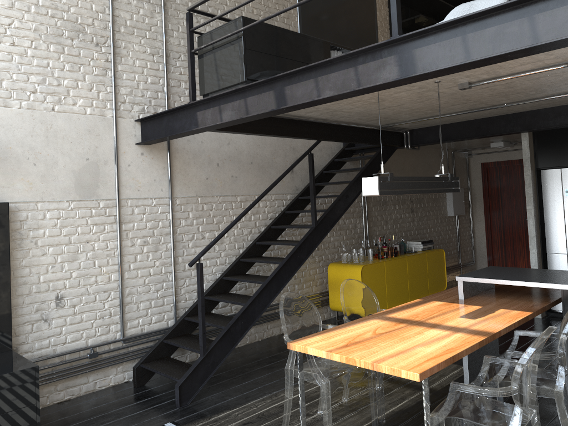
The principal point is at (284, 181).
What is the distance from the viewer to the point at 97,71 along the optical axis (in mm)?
4623

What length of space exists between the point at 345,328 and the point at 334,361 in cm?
34

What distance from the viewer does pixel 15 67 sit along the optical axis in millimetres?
4125

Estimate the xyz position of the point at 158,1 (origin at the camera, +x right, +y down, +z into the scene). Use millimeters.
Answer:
(-1314, -1874, 5134)

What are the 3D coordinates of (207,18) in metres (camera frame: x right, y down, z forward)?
(-0.87, -1.85, 5.58)

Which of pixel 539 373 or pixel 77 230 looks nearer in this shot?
pixel 539 373

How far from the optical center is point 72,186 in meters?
4.38

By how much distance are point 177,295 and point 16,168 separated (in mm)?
1968

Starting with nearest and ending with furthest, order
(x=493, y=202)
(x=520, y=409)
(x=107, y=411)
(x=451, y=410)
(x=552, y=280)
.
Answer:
1. (x=520, y=409)
2. (x=451, y=410)
3. (x=552, y=280)
4. (x=107, y=411)
5. (x=493, y=202)

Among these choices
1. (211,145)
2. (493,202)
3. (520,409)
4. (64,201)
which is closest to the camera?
(520,409)

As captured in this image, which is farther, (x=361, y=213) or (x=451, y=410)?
(x=361, y=213)

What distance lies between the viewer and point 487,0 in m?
3.58

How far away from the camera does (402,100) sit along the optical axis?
14.5ft

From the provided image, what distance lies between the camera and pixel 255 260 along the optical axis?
5.20 metres

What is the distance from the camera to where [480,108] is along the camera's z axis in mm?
4982

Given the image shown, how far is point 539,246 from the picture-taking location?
631 cm

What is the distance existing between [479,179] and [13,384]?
8.85 metres

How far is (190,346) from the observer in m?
4.40

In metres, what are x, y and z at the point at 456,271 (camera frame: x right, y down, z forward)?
(3.27, 1.72, 9.32)

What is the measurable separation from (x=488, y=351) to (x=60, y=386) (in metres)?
3.73

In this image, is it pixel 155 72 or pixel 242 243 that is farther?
pixel 242 243

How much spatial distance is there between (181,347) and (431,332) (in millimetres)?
2338

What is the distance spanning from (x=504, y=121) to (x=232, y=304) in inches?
145
